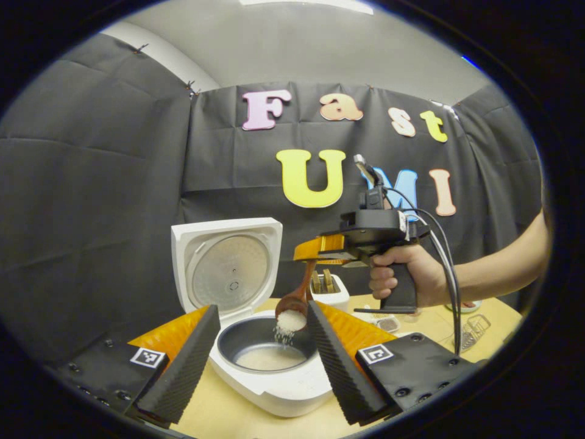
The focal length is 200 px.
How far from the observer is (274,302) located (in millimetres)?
807

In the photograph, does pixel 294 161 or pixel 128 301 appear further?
pixel 294 161

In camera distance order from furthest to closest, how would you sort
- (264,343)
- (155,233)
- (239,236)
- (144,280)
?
(155,233) → (144,280) → (264,343) → (239,236)

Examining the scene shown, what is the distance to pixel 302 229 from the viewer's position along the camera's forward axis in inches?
37.04

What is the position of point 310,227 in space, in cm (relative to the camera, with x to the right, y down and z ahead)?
(8.9, 4.5, 94.4)

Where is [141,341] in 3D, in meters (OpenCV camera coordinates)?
(-0.078, 0.077, 0.061)

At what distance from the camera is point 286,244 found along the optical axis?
3.063ft

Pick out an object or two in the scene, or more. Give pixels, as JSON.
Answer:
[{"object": "wire rack", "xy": [470, 332]}, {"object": "white rice cooker", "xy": [289, 393]}, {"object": "wooden spoon", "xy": [294, 303]}]

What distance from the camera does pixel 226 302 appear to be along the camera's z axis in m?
0.38

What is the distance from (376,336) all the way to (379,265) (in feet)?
0.51

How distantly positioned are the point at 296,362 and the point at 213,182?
3.073 ft

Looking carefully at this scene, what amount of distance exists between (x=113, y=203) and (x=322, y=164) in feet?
3.16

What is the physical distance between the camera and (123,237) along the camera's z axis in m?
0.53

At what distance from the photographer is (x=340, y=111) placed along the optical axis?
3.094 ft

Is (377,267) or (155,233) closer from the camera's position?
(377,267)

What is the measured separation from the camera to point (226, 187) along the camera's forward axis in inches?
36.27

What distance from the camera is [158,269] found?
0.69m

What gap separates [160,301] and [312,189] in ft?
3.15
